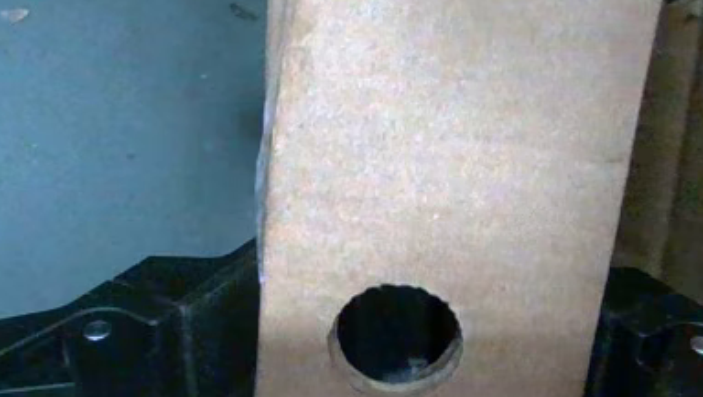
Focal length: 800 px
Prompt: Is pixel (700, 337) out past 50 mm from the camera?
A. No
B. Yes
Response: B. Yes

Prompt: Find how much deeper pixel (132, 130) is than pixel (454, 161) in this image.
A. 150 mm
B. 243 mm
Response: A. 150 mm

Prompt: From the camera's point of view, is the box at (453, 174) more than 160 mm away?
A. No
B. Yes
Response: A. No

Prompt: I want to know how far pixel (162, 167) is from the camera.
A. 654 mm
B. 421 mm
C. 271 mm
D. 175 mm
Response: C. 271 mm

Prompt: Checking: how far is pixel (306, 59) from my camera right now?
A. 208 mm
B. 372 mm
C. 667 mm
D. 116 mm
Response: D. 116 mm

